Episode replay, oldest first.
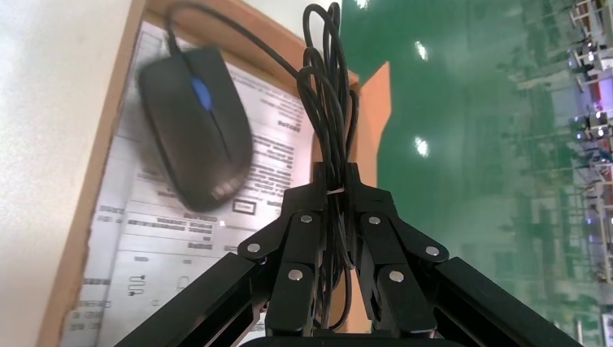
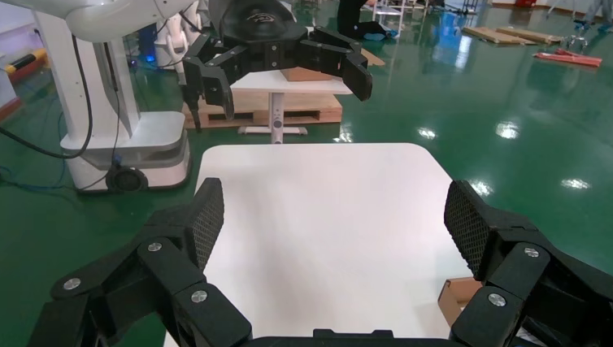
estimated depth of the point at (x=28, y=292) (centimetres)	142.8
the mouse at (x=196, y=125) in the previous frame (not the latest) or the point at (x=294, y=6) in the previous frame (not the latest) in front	mouse at (x=196, y=125) in the previous frame (not the latest)
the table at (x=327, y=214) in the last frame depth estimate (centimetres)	71.8
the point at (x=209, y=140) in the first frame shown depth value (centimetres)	24.5
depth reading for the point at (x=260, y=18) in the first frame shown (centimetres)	23.6
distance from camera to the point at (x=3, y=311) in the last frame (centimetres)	136.1
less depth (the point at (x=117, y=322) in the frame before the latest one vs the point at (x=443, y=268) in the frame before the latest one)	point at (x=443, y=268) in the frame before the latest one
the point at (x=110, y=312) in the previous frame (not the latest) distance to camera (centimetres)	21.2
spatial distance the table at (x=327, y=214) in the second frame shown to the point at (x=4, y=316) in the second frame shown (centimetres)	139.7
